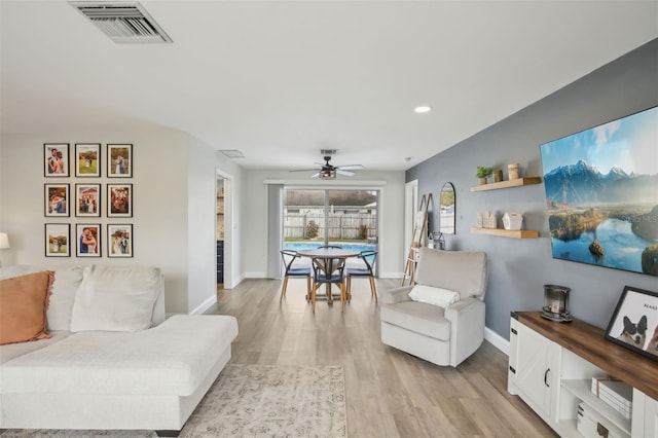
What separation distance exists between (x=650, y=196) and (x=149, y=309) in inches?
137

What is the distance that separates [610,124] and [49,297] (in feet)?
13.8

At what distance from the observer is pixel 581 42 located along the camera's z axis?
1.82 m

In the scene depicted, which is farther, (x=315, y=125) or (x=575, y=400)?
(x=315, y=125)

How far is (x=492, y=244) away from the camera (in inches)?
138

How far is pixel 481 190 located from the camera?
3.49 meters

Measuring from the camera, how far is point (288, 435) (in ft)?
6.47

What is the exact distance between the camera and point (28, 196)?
3.93 m

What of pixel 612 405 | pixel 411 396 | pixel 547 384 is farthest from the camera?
pixel 411 396

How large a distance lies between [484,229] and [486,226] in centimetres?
9

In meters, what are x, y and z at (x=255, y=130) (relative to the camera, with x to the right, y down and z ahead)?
(-0.86, -1.04, 3.67)

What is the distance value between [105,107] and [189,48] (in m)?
1.66

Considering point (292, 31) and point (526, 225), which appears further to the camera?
point (526, 225)

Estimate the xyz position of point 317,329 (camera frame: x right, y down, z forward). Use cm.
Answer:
(-14, 134, 379)

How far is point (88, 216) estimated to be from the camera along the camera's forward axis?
12.7 ft

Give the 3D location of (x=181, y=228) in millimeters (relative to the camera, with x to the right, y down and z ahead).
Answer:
(-1816, 120, 3850)

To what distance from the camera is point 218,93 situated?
259 cm

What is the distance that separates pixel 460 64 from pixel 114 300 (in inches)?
124

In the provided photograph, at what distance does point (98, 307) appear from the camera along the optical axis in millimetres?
2523

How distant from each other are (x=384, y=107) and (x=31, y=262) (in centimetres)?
468

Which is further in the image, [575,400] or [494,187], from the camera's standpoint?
[494,187]

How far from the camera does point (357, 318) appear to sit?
4.23 metres

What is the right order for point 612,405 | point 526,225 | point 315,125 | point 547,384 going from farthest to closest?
point 315,125, point 526,225, point 547,384, point 612,405
